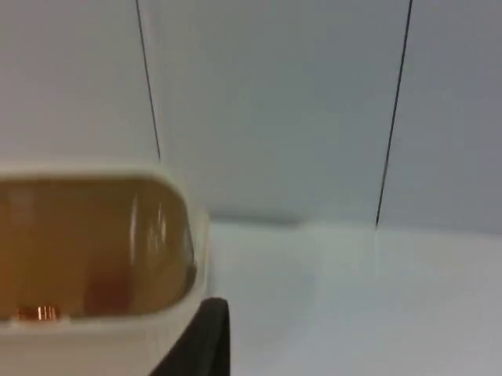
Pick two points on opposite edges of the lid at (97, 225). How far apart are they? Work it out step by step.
Real span ≈ 16.0 cm
Opposite edges: (97, 175), (97, 316)
Apparent span = 316 - 175 = 141 px
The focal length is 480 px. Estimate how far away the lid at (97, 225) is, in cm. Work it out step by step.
Distance from the camera = focal length × real span / apparent span = 480 × 16.0 / 141 = 54.5 cm
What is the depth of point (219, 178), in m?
0.88
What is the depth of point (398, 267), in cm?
78.1
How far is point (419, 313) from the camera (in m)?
0.69
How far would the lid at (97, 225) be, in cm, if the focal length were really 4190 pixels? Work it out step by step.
Distance from the camera = focal length × real span / apparent span = 4190 × 16.0 / 141 = 475.5 cm
